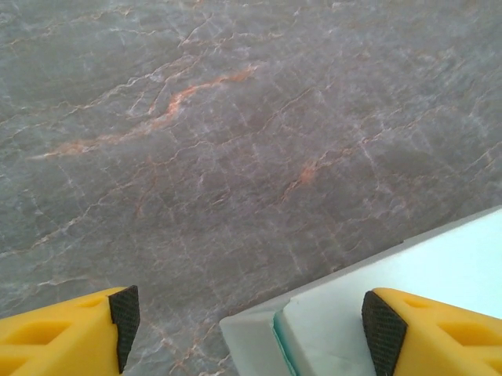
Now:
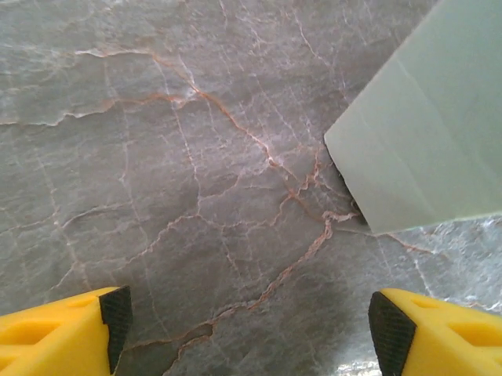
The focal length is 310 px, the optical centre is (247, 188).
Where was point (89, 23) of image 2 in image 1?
[49, 263]
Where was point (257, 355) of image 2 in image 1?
out of view
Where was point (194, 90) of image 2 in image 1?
hidden
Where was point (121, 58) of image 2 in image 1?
[68, 284]
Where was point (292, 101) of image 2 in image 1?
[179, 298]
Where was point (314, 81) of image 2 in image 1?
[193, 283]
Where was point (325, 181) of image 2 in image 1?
[200, 350]
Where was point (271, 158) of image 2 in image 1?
[164, 339]
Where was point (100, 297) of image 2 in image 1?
on the gripper
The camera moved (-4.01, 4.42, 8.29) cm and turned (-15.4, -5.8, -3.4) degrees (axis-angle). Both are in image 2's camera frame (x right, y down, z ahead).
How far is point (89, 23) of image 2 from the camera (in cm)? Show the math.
In image 1: (49, 263)
Lens distortion: small
Corrected for the turn = (49, 263) rotated by (15.4, 5.8, 3.4) degrees = (93, 166)
Shift in y = 166 − 23 = 143 px
Pixels from centre = 166 − 188 = -22 px
Depth = (focal length × move down − pixels from centre × move ahead) ÷ shift = (310 × 4.42 − (-22) × 8.29) ÷ 143 = (1370.2 − (-182.38)) ÷ 143 = 1552.58 ÷ 143 = 10.9 cm
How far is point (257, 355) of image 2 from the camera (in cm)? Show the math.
In image 1: out of view, so can't triangulate
Depth ≈ 10.2 cm
